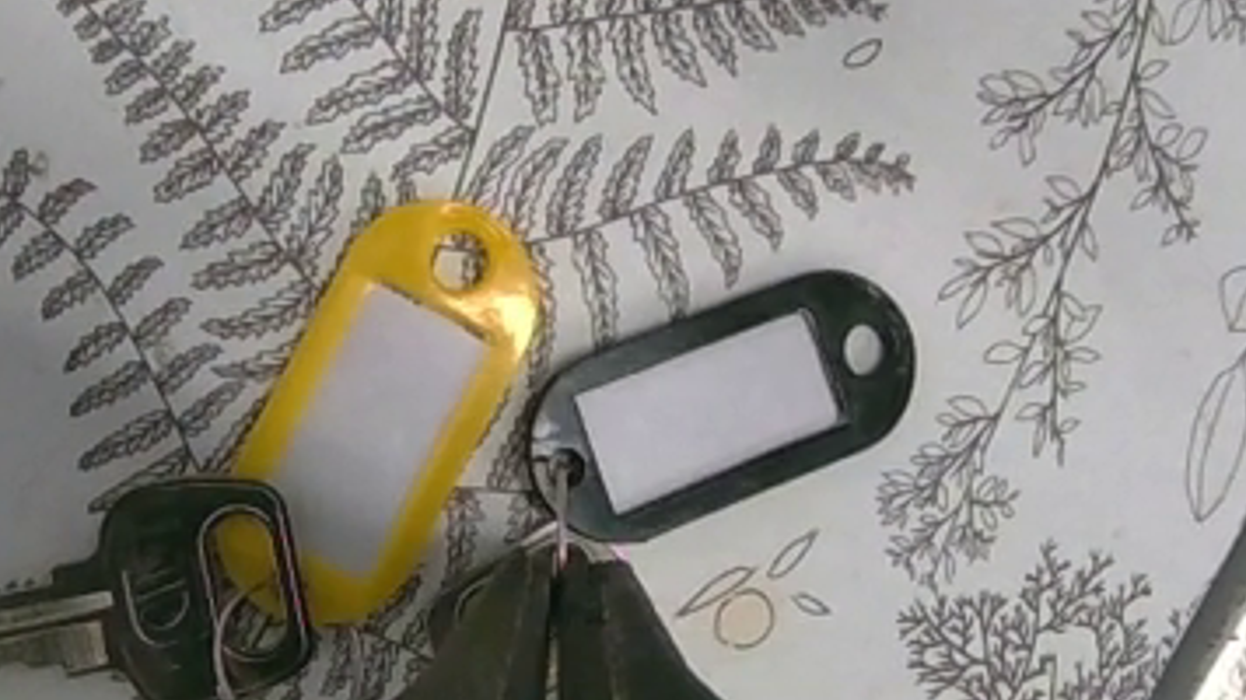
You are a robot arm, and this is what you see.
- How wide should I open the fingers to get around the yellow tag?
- 22 mm
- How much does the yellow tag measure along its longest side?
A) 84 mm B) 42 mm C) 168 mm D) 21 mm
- B
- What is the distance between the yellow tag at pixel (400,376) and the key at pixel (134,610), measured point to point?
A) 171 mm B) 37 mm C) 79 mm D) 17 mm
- B
